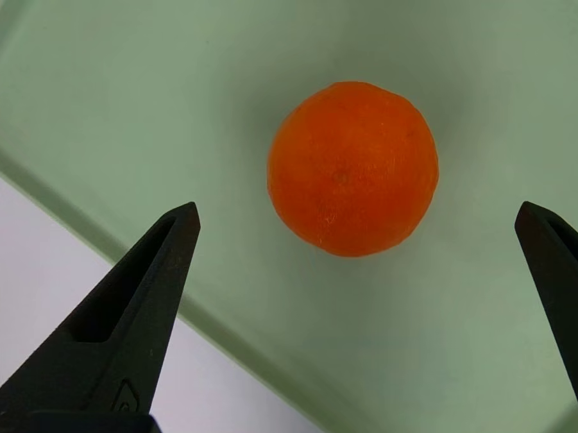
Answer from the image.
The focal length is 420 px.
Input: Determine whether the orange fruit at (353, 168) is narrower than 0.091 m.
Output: Yes
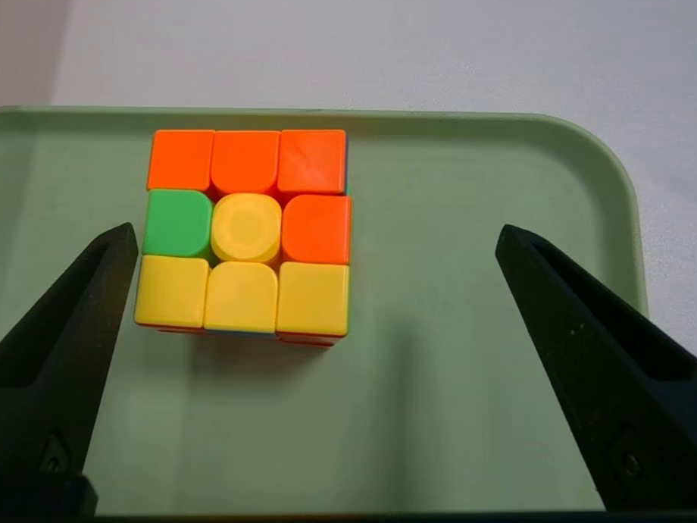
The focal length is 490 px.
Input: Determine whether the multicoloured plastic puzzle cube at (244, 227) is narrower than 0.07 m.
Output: Yes
